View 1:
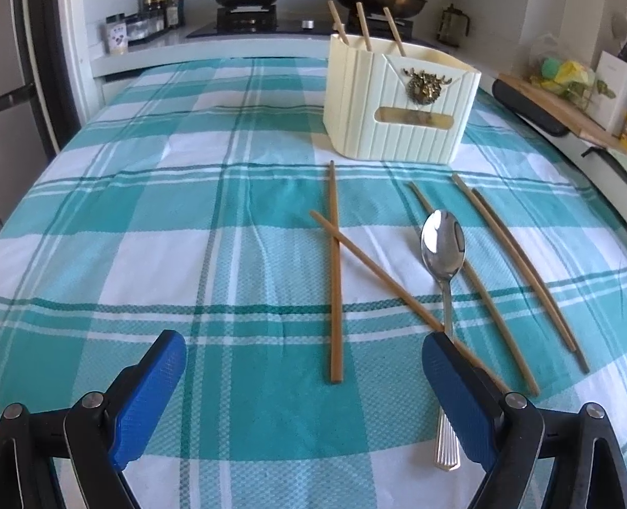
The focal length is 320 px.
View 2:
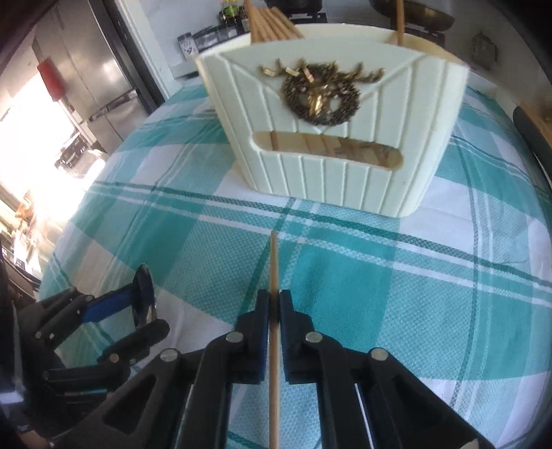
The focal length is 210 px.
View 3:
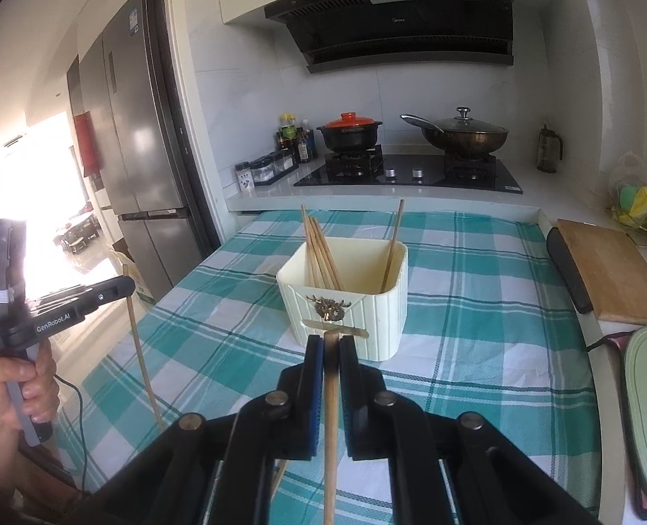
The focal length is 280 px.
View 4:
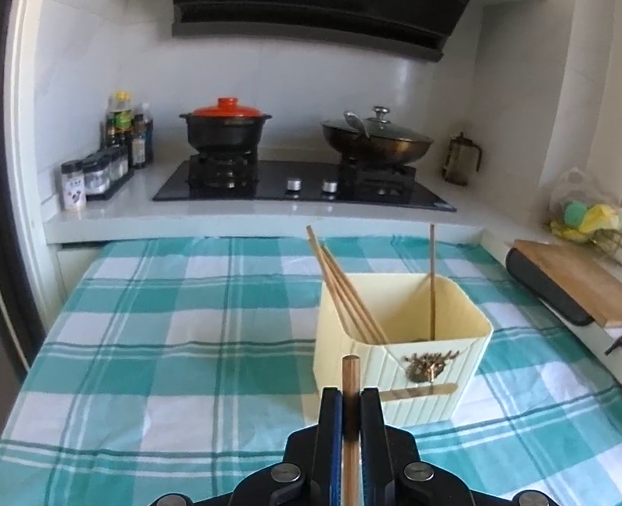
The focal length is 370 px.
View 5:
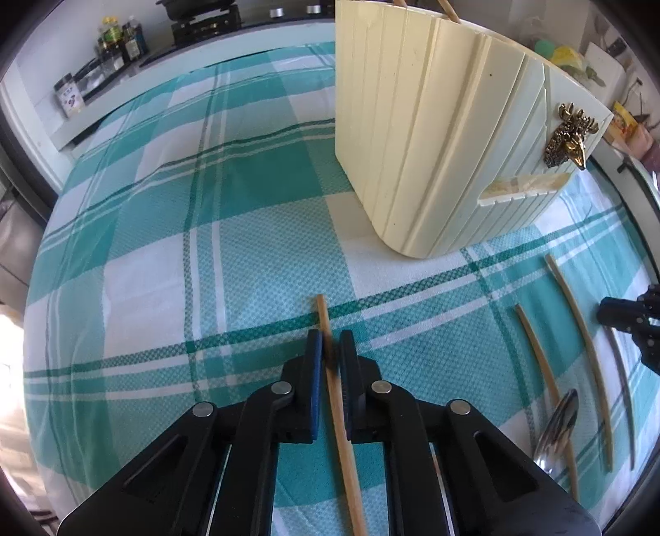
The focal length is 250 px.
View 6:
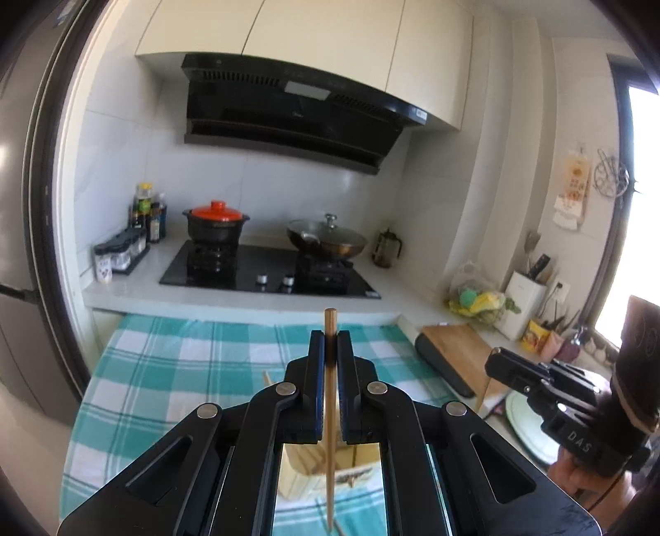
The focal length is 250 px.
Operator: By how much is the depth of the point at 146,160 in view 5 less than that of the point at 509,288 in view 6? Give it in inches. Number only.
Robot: 24.4
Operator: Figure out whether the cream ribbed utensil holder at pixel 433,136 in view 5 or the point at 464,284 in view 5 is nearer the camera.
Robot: cream ribbed utensil holder at pixel 433,136 in view 5
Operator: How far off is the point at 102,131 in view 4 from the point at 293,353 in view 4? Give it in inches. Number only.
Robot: 37.5
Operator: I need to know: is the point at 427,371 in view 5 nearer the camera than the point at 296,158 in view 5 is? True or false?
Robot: True
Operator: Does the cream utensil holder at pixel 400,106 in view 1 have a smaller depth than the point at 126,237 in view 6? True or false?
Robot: True
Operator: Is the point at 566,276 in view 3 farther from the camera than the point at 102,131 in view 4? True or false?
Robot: False
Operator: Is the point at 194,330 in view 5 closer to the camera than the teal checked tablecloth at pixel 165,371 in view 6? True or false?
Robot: True
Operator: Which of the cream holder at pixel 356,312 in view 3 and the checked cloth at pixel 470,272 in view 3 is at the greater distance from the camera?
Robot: checked cloth
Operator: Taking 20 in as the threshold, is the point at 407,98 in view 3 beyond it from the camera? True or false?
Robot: True
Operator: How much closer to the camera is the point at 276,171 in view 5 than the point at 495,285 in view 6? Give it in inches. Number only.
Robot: 26.6
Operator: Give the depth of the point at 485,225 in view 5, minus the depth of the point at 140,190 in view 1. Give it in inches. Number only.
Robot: -5.9
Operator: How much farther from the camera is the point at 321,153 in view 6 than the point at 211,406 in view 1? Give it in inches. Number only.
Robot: 33.7
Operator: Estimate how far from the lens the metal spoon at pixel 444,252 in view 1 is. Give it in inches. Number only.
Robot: 9.2
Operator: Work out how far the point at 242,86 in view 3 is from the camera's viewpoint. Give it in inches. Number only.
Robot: 37.7
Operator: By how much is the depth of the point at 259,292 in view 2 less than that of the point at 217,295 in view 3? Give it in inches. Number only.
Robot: 18.2
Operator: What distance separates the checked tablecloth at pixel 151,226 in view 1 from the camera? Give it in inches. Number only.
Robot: 9.5
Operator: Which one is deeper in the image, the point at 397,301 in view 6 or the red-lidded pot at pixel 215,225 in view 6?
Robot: point at 397,301 in view 6
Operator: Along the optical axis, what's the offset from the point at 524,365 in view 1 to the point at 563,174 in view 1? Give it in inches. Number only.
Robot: 9.1
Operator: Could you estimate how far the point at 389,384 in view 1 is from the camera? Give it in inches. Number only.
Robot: 6.7
